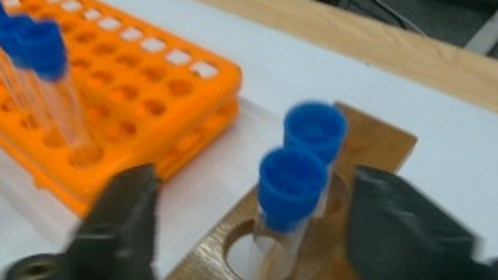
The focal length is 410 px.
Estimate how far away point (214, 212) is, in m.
0.240
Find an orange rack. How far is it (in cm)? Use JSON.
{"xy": [158, 86], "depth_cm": 24.0}
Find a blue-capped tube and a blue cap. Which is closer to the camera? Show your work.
Blue-capped tube: pixel (40, 38), depth ≈ 15.0 cm
Blue cap: pixel (290, 169), depth ≈ 10.0 cm
Compare the depths: 10.0 < 15.0
Answer: blue cap
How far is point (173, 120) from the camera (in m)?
0.222
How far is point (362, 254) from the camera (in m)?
0.087
